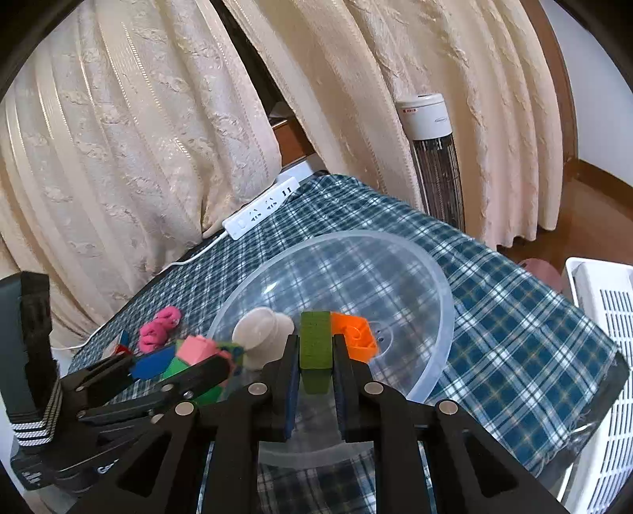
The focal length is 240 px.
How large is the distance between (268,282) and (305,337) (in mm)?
180

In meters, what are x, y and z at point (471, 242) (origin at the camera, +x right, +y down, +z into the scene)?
(0.156, -0.037, 0.211)

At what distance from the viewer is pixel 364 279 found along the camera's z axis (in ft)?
0.800

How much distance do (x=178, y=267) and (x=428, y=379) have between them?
615mm

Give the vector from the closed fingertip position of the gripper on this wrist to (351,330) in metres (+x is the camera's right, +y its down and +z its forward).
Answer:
(0.020, -0.004, 0.021)

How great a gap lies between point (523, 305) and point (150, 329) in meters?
0.479

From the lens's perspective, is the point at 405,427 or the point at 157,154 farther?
the point at 157,154

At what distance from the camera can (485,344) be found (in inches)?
5.43

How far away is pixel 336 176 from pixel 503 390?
470 millimetres

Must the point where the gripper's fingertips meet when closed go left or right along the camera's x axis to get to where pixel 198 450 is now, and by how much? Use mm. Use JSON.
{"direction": "left", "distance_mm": 39}

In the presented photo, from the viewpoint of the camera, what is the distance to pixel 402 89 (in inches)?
17.26

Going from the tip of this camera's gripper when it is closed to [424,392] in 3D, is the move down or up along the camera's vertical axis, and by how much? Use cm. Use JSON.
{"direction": "down", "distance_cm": 2.4}

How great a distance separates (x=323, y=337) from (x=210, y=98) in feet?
1.473

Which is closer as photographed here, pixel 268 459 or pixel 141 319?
pixel 268 459

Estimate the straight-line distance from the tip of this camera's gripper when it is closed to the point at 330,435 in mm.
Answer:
74

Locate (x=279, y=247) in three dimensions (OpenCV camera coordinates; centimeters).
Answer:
(-5.9, -4.7, 37.0)

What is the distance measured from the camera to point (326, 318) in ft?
0.399

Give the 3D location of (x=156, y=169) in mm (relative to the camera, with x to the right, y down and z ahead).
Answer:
(-341, -231, 394)

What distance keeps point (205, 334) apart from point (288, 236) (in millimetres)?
198

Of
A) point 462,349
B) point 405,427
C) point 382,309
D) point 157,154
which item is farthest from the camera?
point 157,154

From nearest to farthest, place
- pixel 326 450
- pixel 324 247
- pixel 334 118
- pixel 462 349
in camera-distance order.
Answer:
1. pixel 326 450
2. pixel 462 349
3. pixel 324 247
4. pixel 334 118

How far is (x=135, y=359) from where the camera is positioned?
140 millimetres

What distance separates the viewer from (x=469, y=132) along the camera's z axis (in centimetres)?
53.4

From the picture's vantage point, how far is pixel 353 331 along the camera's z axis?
151mm

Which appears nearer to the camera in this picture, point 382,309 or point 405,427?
point 405,427

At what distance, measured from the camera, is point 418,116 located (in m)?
0.406

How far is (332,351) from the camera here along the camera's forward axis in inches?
4.29
